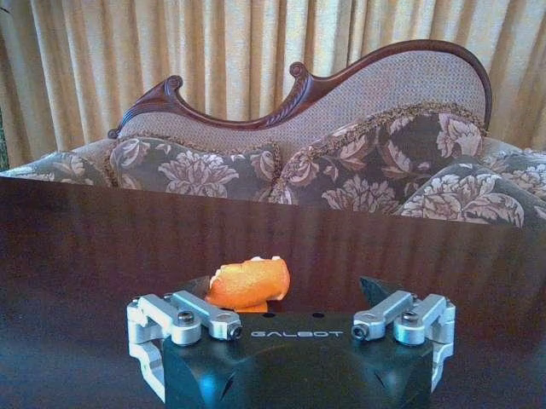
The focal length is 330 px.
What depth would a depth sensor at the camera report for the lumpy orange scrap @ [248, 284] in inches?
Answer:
The lumpy orange scrap @ [248, 284] sits about 8.0 inches away.
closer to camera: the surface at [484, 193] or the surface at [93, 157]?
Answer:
That's the surface at [484, 193].
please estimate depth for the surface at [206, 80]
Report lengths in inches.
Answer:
78.1 inches.
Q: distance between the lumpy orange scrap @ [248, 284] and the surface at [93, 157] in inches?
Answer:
Close to 55.6 inches.
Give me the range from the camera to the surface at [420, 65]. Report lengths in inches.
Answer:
Somewhere near 51.8 inches.
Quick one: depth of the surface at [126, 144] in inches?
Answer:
Approximately 53.3 inches.
